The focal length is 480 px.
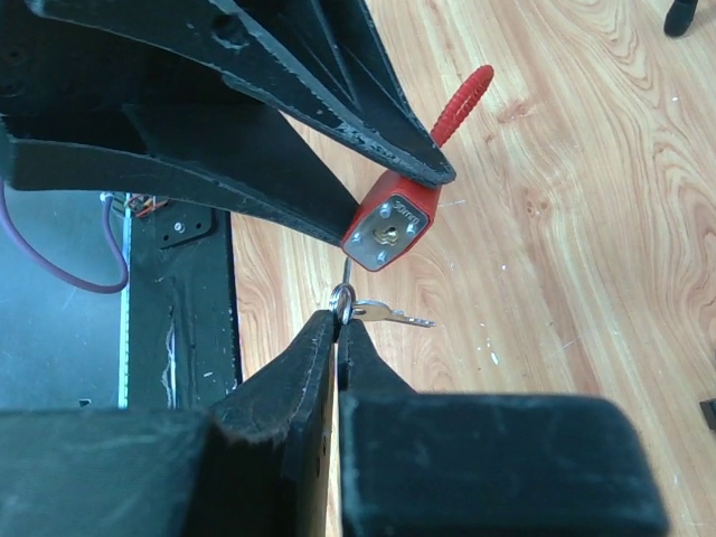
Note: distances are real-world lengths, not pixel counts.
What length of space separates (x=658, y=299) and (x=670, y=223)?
5.7 cm

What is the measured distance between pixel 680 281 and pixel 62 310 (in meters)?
0.58

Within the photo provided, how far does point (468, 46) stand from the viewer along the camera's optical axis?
0.45 m

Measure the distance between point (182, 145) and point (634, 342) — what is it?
1.019 ft

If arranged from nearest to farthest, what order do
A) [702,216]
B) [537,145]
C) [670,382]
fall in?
[670,382], [702,216], [537,145]

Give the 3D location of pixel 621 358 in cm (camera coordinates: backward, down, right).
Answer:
(-32.3, 6.1, 17.8)

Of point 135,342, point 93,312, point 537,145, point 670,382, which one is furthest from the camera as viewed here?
point 93,312

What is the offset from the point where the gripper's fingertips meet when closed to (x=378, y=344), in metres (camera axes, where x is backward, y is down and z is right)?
(-0.236, 0.043, 0.023)

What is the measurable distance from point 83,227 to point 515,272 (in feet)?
1.56

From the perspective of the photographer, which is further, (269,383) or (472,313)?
(472,313)

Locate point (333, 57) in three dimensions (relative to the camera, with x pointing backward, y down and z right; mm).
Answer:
(-147, -65, -7)

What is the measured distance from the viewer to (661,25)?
38.8 cm

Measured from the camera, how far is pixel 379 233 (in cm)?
15.6

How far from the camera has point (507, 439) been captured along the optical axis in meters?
0.03

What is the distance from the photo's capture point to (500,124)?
410 mm

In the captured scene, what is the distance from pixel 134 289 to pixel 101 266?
6.2 cm

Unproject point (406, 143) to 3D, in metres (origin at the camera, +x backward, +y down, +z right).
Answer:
(-0.150, -0.039, 0.015)

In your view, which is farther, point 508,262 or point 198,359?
point 198,359

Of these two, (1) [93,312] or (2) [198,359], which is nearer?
(2) [198,359]

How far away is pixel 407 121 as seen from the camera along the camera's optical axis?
16.1cm

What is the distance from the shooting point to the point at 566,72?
1.328 feet

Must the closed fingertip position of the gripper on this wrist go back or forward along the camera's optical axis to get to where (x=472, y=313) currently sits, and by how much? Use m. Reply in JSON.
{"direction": "forward", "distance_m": 0.219}

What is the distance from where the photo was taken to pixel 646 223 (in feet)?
1.13

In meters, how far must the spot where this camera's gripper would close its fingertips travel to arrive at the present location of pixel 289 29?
0.09

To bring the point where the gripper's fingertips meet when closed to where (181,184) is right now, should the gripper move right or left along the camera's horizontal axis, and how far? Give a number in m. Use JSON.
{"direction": "left", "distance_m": 0.051}

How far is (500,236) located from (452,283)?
0.174 ft

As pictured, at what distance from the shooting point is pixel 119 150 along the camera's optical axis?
14.1cm
